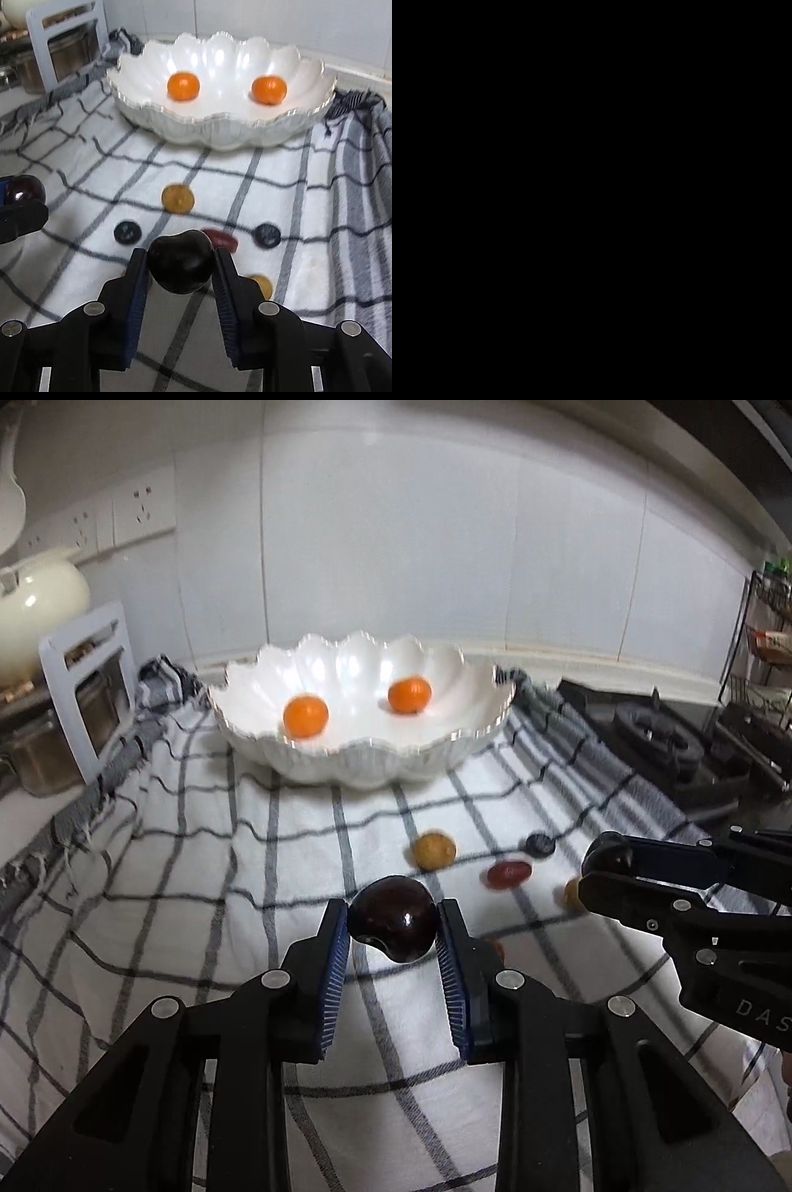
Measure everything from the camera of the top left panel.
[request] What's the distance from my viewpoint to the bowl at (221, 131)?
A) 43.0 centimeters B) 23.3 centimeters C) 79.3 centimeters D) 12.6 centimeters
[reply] B
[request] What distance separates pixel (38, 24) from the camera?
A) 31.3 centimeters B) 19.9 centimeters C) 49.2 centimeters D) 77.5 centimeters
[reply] A
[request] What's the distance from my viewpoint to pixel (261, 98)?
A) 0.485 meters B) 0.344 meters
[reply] B
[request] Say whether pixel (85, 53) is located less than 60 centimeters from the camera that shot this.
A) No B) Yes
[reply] B
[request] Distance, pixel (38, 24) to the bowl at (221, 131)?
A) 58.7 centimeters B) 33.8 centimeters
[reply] B
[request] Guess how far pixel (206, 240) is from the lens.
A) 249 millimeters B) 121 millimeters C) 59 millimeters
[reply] B
